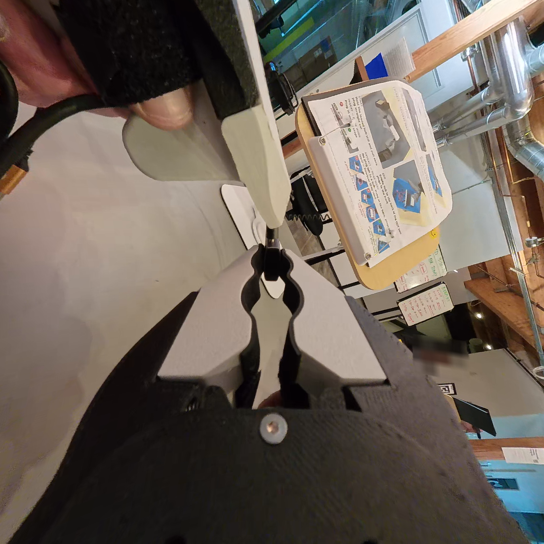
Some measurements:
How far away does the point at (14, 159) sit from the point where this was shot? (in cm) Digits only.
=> 7.9
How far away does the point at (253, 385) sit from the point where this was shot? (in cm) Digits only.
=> 28.1
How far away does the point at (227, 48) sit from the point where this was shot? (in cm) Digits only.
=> 6.0
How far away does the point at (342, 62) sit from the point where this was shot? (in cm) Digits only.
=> 322.2
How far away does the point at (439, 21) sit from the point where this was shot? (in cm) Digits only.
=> 279.7
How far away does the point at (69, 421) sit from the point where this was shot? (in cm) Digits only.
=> 13.3
